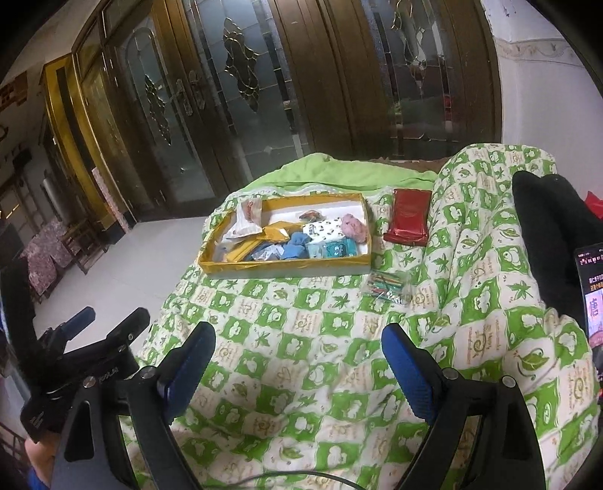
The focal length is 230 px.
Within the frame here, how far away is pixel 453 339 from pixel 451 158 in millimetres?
419

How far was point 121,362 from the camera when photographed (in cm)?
11.5

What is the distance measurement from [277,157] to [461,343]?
130.1 centimetres

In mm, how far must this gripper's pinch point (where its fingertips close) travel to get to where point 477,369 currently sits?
137

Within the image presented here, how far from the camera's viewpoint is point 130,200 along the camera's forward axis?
2.064 meters

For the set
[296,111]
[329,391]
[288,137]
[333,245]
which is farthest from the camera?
[288,137]

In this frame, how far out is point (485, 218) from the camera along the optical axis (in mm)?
261

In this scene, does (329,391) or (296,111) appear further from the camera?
(296,111)

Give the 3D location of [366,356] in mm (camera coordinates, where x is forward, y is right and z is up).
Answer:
(253, 83, -116)

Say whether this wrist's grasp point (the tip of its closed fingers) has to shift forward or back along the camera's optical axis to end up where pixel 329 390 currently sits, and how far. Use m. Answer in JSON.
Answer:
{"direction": "forward", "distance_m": 0.099}

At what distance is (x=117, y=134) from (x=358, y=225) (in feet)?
7.793

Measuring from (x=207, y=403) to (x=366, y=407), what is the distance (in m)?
0.194

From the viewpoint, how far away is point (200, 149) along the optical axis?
1.347m

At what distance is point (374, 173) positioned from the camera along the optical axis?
50.9 centimetres

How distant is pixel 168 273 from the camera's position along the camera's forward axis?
134.1 cm

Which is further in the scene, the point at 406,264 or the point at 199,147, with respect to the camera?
the point at 199,147

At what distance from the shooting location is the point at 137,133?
4.537ft

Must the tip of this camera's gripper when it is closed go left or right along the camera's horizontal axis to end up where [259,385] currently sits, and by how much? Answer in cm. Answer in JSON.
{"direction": "left", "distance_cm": 4.7}

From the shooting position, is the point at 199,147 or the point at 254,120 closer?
the point at 254,120

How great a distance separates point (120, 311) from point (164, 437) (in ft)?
5.418

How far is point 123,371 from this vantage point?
115 mm

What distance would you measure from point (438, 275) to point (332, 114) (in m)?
1.001

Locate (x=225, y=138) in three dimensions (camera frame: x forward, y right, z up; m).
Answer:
(1.244, -0.446, 0.749)

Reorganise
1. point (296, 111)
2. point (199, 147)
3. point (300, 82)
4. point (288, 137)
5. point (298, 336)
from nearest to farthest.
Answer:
1. point (298, 336)
2. point (300, 82)
3. point (296, 111)
4. point (288, 137)
5. point (199, 147)

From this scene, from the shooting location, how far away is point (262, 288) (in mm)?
368

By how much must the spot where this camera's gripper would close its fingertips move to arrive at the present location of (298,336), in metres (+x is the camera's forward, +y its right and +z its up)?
(0.168, 0.000, -0.065)

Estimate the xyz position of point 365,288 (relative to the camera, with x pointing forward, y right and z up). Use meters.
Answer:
(0.326, 0.098, -0.041)
